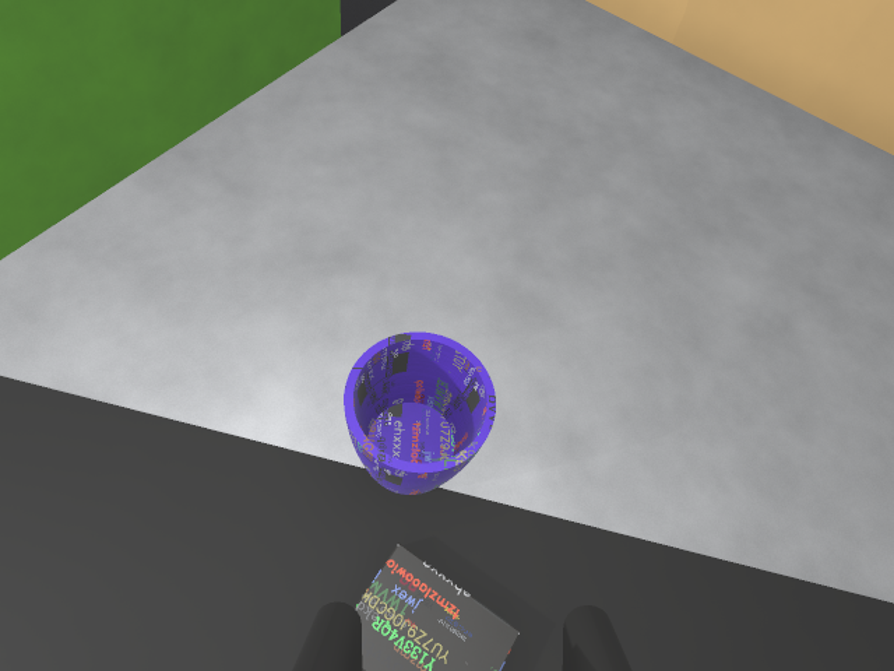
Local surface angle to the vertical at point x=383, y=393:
9 degrees
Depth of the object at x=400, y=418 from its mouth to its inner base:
5.7 cm
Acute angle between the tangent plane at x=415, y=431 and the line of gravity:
90 degrees
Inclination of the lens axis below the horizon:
59 degrees
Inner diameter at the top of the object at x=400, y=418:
5.8 cm
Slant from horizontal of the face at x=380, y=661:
0 degrees
